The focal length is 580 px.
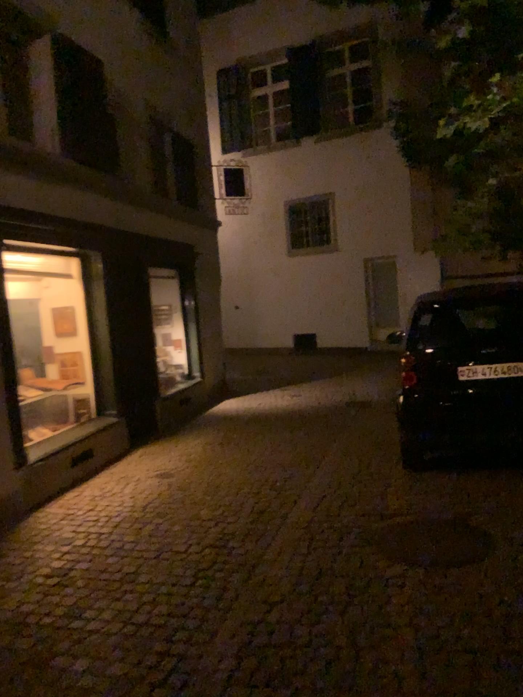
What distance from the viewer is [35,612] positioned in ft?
10.3

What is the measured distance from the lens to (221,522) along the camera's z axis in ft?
13.8

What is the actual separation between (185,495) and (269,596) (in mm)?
1759

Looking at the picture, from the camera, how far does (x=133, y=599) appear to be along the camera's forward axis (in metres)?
3.21

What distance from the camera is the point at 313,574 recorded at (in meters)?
3.35

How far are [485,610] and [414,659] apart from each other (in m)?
0.51

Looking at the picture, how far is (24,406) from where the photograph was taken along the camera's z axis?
485 centimetres

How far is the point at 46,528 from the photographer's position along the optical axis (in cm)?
425

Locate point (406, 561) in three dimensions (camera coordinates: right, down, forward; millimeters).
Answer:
(844, 1276, 3385)

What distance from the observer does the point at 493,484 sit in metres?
4.34

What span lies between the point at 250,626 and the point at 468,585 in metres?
1.14

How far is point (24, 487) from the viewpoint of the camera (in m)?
4.68

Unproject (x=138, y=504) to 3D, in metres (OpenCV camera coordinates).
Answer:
(-0.96, 1.29, 4.64)

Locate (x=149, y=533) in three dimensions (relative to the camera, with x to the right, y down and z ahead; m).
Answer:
(-0.77, 1.34, 4.07)

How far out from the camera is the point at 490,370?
184 inches
